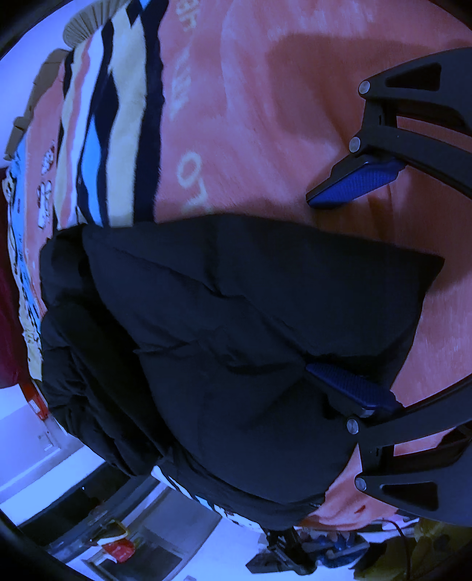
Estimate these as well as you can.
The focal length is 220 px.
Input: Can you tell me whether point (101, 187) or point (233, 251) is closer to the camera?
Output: point (233, 251)
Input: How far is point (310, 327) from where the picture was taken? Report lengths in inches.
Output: 4.3
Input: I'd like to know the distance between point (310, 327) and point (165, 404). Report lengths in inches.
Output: 6.3
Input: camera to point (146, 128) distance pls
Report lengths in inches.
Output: 6.6
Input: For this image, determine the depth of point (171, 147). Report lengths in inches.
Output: 6.1
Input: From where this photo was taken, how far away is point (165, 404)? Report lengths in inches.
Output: 7.2
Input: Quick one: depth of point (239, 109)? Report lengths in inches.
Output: 4.4
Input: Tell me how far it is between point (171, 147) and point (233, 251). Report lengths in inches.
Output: 4.6
